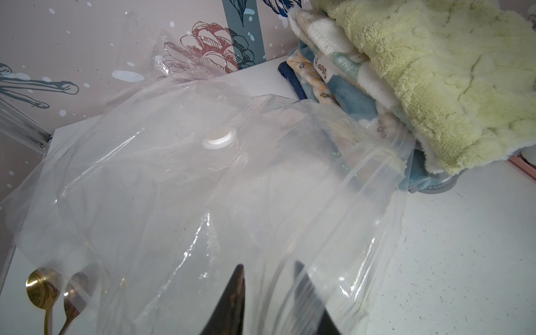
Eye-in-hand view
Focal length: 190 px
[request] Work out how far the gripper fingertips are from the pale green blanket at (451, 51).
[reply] 0.325 m
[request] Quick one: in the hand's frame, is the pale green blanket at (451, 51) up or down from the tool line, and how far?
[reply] up 0.099 m
